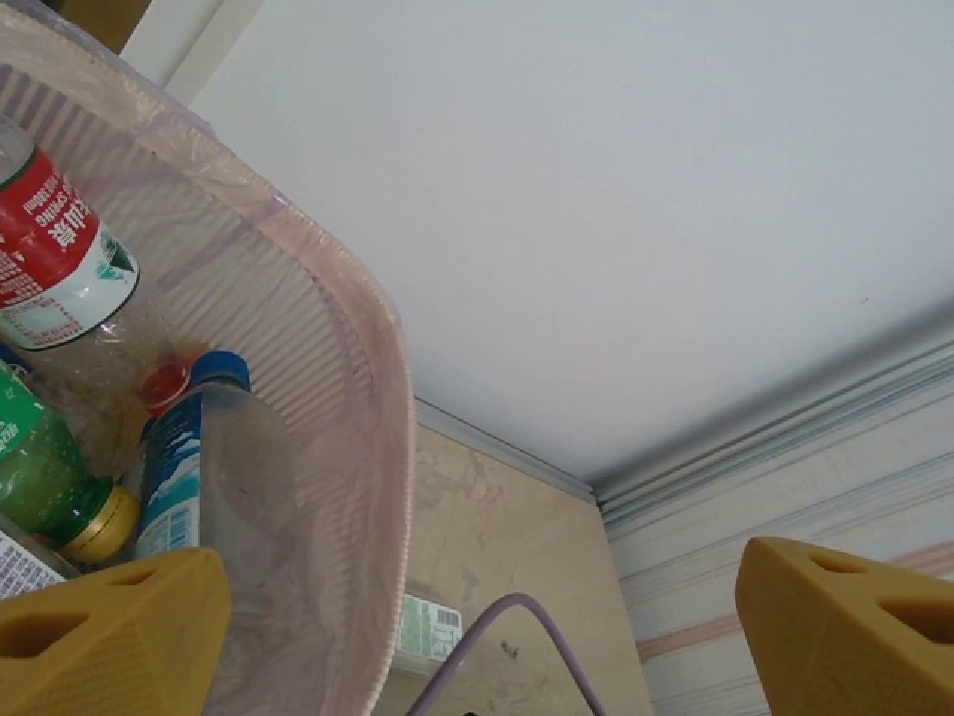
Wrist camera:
Q1. Fingertips to the green bottle at <81, 515>, what's the distance?
A: 0.196 meters
B: 0.275 meters
A1. A: 0.196 meters

Q2. Where's the red label at <48, 224> relative to you, gripper frame, all three ways?
A: left by 0.166 meters; up by 0.019 meters; forward by 0.152 meters
B: right by 0.166 meters; up by 0.019 meters; forward by 0.152 meters
A2. A: left by 0.166 meters; up by 0.019 meters; forward by 0.152 meters

